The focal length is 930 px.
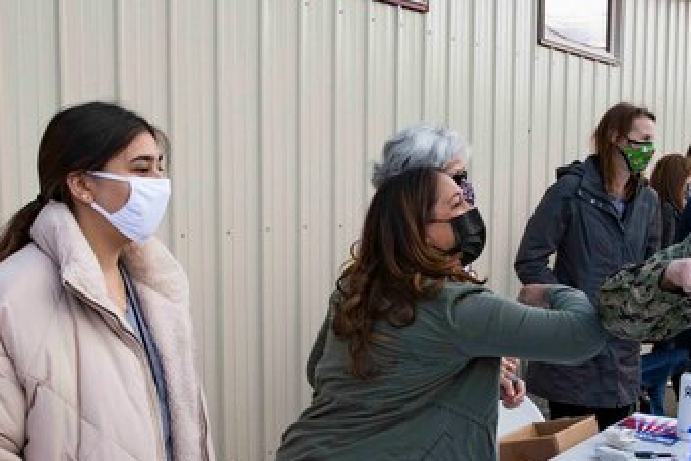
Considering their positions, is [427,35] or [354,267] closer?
[354,267]

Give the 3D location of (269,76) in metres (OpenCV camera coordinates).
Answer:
(-0.31, -0.63, 3.98)

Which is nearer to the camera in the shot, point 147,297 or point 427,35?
point 147,297

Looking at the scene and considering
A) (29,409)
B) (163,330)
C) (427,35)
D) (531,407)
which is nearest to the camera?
(29,409)

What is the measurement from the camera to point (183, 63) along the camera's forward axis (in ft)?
11.9

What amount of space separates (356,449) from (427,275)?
17.6 inches

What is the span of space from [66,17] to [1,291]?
70.1 inches

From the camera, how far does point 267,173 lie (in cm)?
401

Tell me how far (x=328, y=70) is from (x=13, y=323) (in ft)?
9.16

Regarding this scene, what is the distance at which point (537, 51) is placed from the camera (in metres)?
5.68

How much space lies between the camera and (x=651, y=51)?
704 centimetres

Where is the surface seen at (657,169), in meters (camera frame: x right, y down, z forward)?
(1.86, -0.37, 5.44)

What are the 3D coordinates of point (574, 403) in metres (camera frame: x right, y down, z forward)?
(0.94, 0.71, 3.70)

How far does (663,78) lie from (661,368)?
328 cm

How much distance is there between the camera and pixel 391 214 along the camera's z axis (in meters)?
2.13

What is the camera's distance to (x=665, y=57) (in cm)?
729

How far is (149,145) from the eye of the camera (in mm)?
1984

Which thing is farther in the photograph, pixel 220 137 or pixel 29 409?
pixel 220 137

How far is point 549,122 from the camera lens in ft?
19.2

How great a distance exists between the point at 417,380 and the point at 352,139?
98.0 inches

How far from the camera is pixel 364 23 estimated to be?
4453 millimetres

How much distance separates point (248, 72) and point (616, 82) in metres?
3.61

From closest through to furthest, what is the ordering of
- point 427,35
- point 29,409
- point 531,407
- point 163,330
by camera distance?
point 29,409, point 163,330, point 531,407, point 427,35
